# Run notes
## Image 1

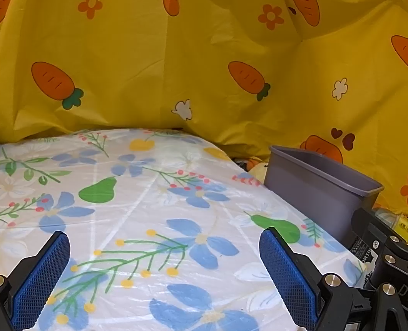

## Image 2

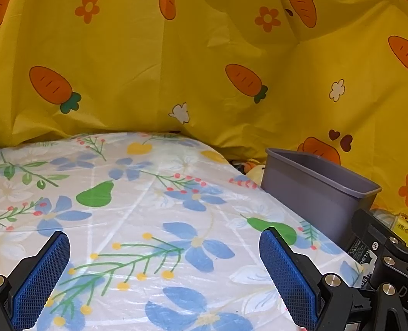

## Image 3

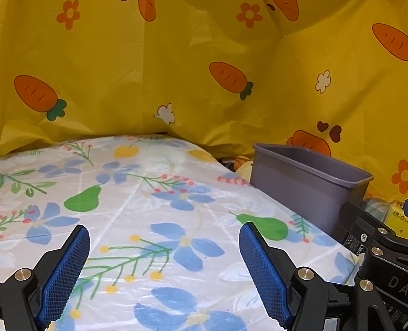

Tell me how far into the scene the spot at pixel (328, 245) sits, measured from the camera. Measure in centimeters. ~31.1 cm.
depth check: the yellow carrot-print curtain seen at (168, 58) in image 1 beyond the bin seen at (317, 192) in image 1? Yes.
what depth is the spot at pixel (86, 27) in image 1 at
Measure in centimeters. ~45.7 cm.
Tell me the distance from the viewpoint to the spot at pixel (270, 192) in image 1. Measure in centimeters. ~45.0 cm.
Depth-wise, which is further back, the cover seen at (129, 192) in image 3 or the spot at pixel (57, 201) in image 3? The cover seen at (129, 192) in image 3.
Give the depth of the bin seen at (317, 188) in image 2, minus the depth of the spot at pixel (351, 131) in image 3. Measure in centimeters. -20.6 cm.
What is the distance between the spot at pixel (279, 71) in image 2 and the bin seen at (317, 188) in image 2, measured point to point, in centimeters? ~49.7 cm.
